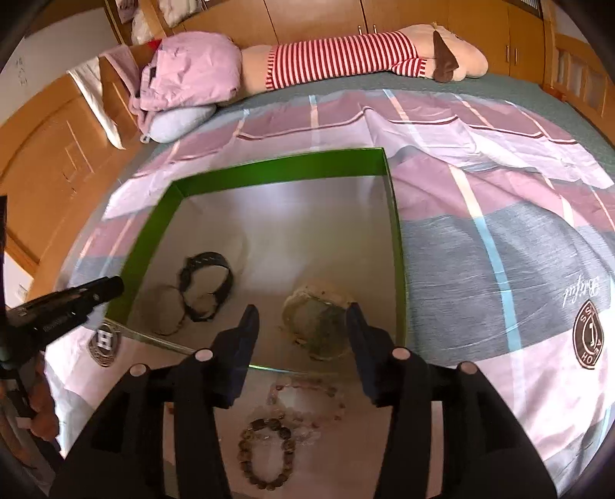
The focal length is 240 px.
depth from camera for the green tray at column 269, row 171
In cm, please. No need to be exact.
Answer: The green tray at column 269, row 171 sits about 25 centimetres away.
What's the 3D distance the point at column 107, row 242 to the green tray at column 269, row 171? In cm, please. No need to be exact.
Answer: My estimate is 43 centimetres.
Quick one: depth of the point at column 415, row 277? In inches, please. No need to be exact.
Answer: I'd say 8 inches.
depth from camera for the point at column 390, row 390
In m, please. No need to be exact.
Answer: The camera is 0.06 metres from the point at column 390, row 390.
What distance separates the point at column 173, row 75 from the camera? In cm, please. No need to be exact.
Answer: Maybe 47 centimetres.
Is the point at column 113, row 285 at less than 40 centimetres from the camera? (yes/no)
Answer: yes
